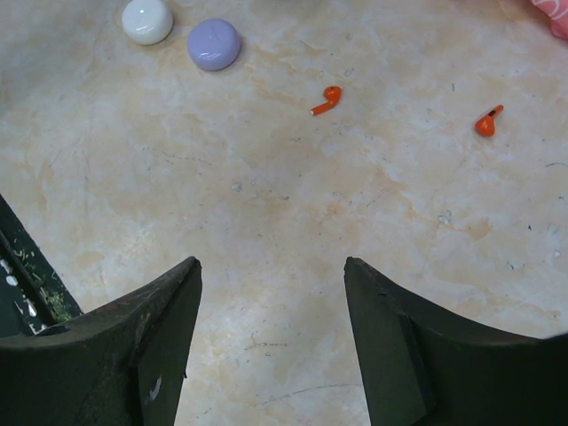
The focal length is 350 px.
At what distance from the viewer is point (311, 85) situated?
1.035ft

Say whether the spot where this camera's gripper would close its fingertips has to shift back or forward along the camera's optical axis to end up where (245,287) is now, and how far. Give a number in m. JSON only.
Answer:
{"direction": "forward", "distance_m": 0.128}

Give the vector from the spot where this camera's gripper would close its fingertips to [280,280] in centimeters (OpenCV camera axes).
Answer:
(0.1, 3.0, 12.6)

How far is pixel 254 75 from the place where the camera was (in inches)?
12.77

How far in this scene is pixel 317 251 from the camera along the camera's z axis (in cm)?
27.8

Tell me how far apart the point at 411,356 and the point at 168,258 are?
0.246 m

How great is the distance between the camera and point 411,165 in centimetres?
28.7

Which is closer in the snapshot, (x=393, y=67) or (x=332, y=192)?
(x=332, y=192)

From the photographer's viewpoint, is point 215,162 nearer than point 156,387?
No

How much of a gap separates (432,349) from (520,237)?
0.249m

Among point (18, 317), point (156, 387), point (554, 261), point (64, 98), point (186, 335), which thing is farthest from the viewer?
point (64, 98)

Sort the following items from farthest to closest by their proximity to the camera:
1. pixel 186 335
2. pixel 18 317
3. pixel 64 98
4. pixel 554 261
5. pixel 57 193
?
pixel 64 98 > pixel 57 193 > pixel 18 317 > pixel 554 261 > pixel 186 335

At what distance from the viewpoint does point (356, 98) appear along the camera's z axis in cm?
30.8

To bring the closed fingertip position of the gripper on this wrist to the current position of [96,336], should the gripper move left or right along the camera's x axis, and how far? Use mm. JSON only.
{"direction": "left", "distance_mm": 32}

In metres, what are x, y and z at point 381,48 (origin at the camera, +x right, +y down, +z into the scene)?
(0.089, -0.154, 0.318)

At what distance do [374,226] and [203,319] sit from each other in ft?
0.507

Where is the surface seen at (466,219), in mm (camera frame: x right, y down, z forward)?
(143, 3, 272)

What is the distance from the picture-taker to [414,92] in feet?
0.994

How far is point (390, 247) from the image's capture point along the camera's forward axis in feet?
0.894

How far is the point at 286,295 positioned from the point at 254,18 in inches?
10.56

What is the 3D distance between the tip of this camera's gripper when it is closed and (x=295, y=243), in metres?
0.133

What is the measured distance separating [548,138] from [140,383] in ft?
1.100

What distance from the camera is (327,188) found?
29.0cm

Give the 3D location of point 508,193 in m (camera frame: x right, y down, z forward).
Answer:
(0.178, -0.018, 0.273)

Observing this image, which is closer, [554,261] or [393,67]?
[554,261]

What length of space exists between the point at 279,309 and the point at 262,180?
107 mm

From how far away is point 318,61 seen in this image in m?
0.321
